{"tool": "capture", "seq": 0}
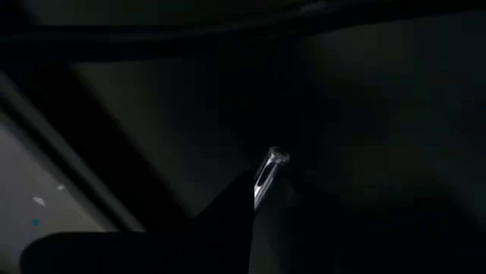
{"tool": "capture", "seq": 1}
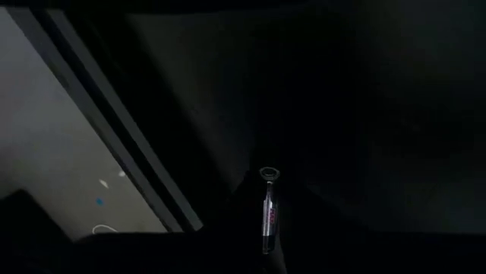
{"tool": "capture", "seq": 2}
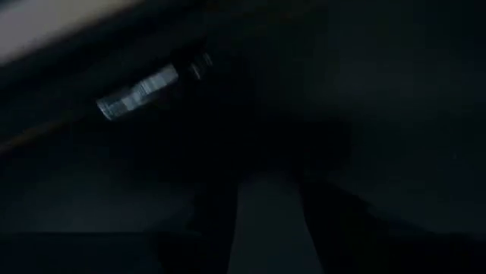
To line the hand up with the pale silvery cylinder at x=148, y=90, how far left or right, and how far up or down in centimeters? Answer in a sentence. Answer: The move is 4.5 centimeters to the left and 4.2 centimeters up.
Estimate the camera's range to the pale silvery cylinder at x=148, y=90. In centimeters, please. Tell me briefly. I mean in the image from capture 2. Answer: About 8.9 centimeters from the camera.
